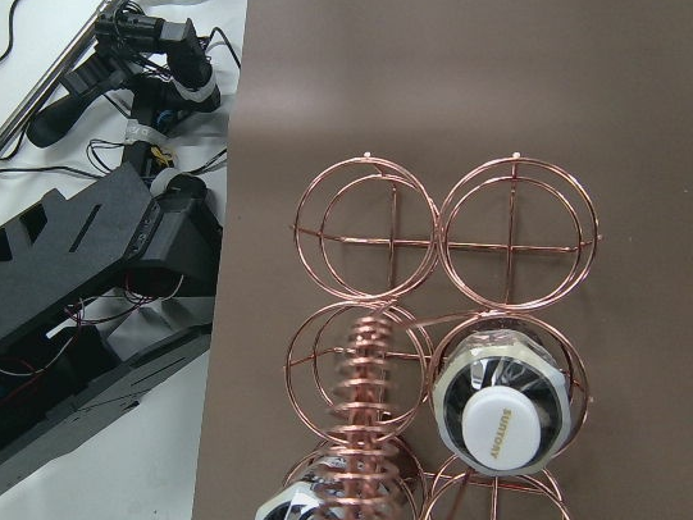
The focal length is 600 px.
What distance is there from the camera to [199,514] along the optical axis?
0.488m

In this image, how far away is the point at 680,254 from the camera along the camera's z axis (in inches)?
16.73

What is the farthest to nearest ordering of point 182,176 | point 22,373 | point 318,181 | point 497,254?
point 182,176
point 22,373
point 318,181
point 497,254

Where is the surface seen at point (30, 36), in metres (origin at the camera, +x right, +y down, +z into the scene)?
(-0.367, -0.259, 0.679)

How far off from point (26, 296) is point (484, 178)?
1.229 feet

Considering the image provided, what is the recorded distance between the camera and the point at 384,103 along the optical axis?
1.562 ft

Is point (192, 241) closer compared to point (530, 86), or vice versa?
point (530, 86)

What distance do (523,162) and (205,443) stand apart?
338 mm

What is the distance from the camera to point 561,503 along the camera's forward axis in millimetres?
428

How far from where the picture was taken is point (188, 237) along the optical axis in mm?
500

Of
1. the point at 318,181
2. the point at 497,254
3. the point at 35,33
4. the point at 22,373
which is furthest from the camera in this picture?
the point at 35,33

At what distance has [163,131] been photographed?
61.2 centimetres

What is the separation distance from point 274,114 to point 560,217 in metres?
0.239

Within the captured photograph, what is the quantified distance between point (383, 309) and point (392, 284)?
0.083ft

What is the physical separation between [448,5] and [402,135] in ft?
0.349

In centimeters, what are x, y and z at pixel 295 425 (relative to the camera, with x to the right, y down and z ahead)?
(-4.1, 13.3, 47.5)

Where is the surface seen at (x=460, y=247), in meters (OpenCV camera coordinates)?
(0.086, -0.009, 0.457)

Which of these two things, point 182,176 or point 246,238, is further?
point 182,176

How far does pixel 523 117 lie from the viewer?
0.453m

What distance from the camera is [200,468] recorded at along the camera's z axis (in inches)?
19.27

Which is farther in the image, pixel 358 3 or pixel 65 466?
pixel 65 466

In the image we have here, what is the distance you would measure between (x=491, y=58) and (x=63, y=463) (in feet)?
1.924

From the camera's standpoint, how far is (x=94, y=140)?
603 millimetres
